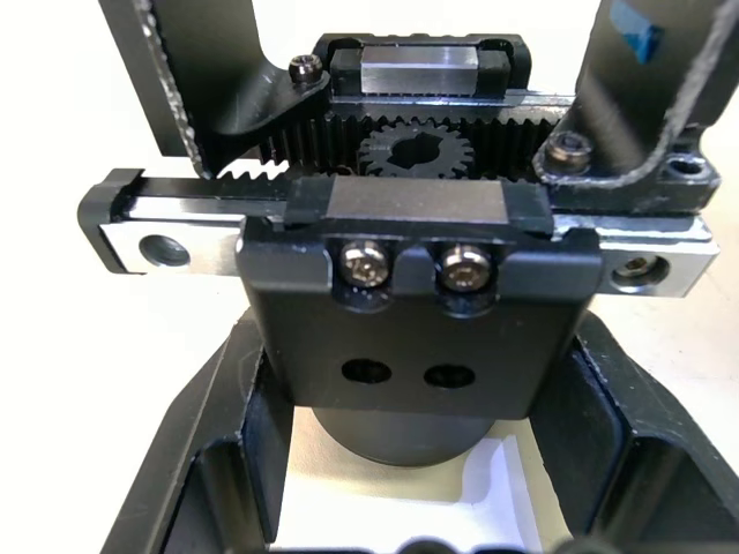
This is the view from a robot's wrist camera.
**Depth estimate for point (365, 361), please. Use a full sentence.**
The distance between the lens and point (365, 361) is 6.8 centimeters.

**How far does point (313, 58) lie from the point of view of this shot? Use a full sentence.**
Looking through the camera, point (313, 58) is about 7.8 centimeters away.

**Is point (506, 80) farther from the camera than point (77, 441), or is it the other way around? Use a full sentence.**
As for point (506, 80) and point (77, 441), the farther away is point (77, 441).

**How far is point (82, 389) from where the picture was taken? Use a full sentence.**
In camera coordinates, point (82, 389) has a depth of 11.0 centimeters.

